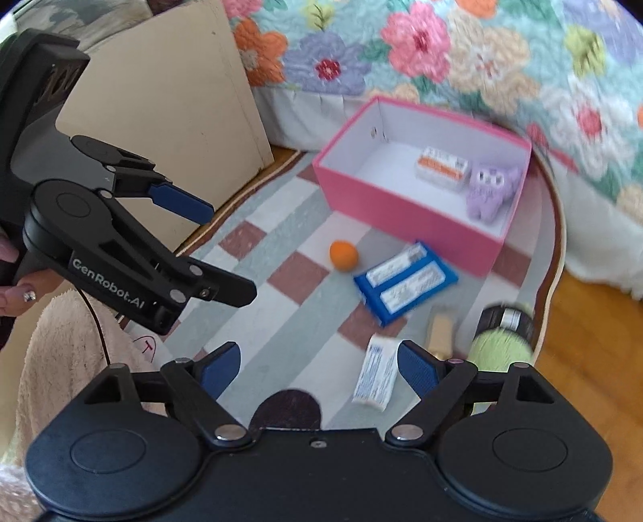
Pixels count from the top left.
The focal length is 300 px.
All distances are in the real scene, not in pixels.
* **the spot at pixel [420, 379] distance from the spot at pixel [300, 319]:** 0.304 m
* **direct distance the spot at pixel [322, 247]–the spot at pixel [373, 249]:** 0.076 m
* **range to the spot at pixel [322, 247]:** 0.461 m
